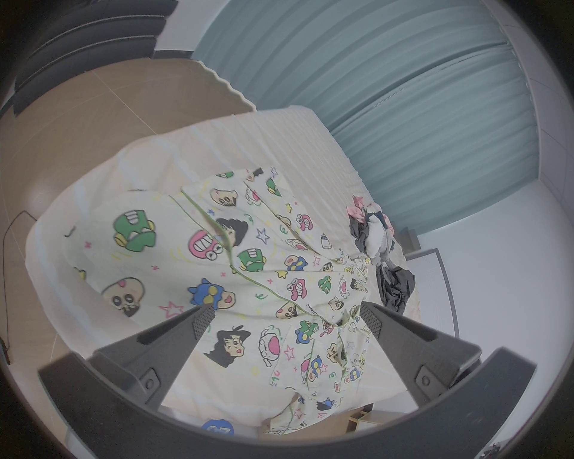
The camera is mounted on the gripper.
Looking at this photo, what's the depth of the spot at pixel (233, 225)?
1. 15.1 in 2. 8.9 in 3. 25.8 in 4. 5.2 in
2. 8.9 in

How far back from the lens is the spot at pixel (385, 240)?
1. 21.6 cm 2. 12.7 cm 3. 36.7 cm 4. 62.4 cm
4. 62.4 cm

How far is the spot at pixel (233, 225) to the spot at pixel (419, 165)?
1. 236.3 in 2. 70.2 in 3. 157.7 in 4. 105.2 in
2. 70.2 in

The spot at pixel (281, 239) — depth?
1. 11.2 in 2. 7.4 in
1. 11.2 in

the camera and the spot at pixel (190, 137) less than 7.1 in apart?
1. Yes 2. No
2. No

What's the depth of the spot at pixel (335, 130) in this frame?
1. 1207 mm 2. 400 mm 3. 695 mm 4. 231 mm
1. 1207 mm

